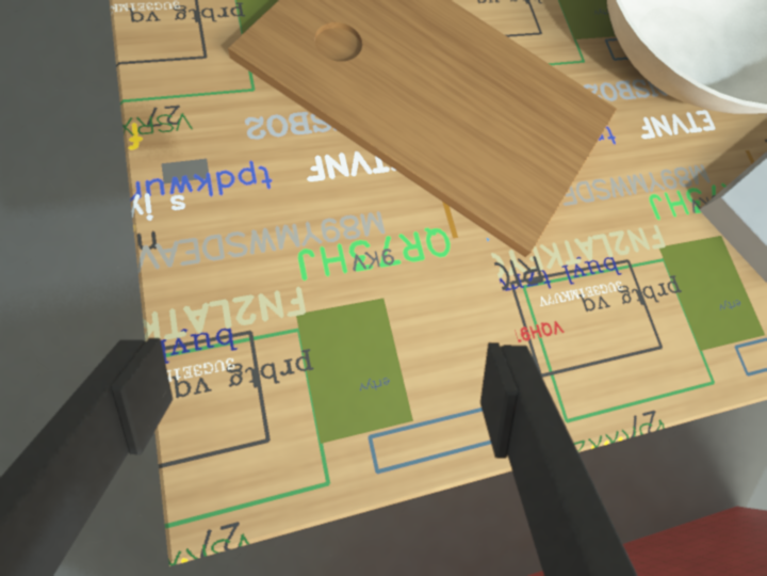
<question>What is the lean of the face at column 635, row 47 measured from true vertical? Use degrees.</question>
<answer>Approx. 30°.</answer>
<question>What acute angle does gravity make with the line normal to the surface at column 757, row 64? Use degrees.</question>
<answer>Approx. 34°.</answer>
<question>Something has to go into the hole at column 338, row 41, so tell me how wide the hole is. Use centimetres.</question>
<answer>Approx. 2.9 cm.</answer>
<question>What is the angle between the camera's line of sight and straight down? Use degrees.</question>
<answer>Approx. 20°.</answer>
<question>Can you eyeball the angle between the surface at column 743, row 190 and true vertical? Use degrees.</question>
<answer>Approx. 90°.</answer>
